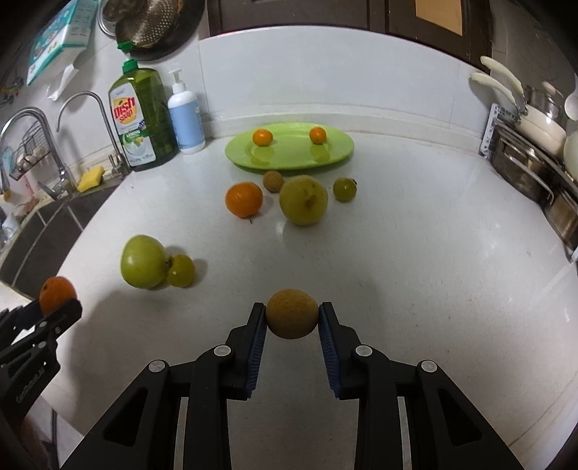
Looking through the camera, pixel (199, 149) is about 0.403 meters away.
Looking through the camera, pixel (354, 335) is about 0.085 meters away.
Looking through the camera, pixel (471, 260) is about 0.188 meters away.
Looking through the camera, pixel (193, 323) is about 0.160 meters away.
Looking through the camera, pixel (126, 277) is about 0.157 meters away.
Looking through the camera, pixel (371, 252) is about 0.204 meters away.
